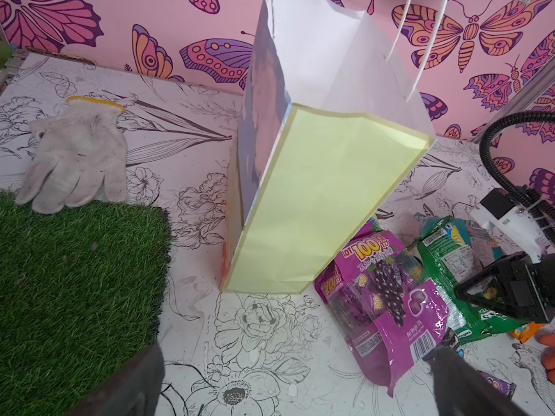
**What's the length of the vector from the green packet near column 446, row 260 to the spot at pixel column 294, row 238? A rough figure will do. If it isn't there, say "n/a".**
approximately 271 millimetres

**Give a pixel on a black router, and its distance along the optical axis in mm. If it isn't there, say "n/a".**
n/a

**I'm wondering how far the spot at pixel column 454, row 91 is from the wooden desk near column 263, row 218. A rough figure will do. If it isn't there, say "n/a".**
n/a

